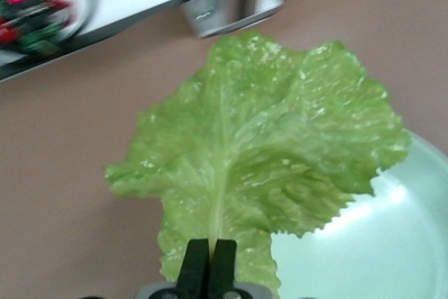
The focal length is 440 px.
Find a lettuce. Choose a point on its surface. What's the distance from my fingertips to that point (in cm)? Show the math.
Where the fingertips would meet: pixel (210, 282), depth ≈ 16.4 cm
Lettuce: pixel (268, 139), depth ≈ 19.3 cm
Forward = object depth - fingertip depth = 19.3 - 16.4 = 2.9 cm
Right of the fingertips ≈ 2.4 cm
Down from the fingertips ≈ -5.2 cm
Straight-line distance = sqrt(forward^2 + right^2 + down^2) = sqrt(2.9^2 + 2.4^2 + (-5.2)^2) = 6.4 cm
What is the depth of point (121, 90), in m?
0.371
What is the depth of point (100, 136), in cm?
35.5
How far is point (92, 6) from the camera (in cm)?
39.6
